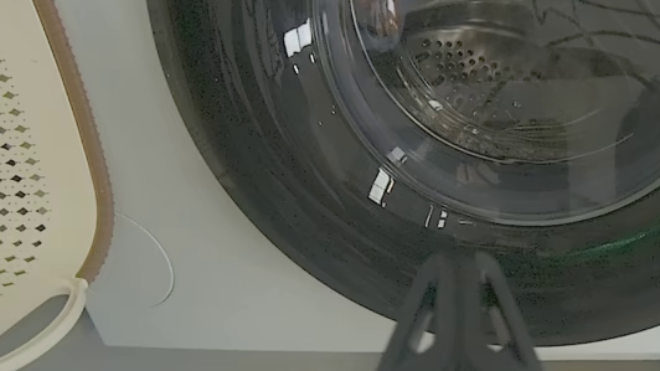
the spot at (176, 259) observed depth	54.2 cm
depth of the spot at (217, 295)	54.9 cm
the spot at (78, 187) z-depth	47.3 cm
the spot at (656, 261) range from camera	37.2 cm
